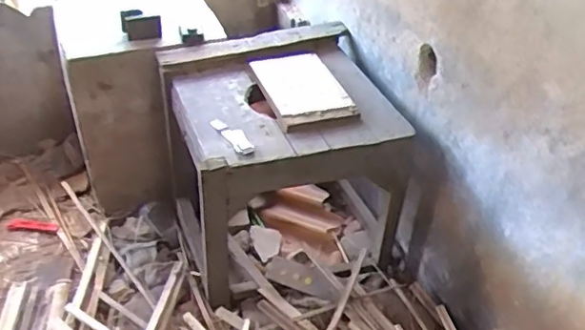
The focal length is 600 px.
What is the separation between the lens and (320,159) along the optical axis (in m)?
1.07

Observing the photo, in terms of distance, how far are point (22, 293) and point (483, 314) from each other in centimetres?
91.4

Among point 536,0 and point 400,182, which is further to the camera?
point 400,182

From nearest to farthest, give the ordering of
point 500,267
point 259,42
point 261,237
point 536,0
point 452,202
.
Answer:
point 536,0
point 500,267
point 452,202
point 259,42
point 261,237

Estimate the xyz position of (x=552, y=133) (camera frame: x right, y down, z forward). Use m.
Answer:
(0.380, -0.047, 0.879)

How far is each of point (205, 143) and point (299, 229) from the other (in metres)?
0.48

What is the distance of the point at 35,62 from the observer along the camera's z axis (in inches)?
55.15

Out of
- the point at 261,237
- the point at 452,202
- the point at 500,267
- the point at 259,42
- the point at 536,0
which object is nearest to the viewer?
the point at 536,0

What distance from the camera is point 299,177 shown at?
3.543 feet

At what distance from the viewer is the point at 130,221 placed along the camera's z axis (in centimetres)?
140.0

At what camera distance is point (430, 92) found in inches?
45.61

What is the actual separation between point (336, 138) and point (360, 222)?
17.28 inches

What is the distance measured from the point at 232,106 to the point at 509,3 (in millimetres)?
525

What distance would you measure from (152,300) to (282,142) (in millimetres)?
461

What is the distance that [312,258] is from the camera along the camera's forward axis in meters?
1.36

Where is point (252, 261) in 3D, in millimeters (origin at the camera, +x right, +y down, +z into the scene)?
(-89, 219, 1358)

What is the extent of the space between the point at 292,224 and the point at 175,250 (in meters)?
0.30

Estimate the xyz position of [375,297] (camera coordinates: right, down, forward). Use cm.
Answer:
(17.3, 27.4, 124.8)

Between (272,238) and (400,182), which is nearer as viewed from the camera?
(400,182)

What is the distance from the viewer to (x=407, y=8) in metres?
1.13

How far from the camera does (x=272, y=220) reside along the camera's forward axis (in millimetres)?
1514

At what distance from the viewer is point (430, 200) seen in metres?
1.25
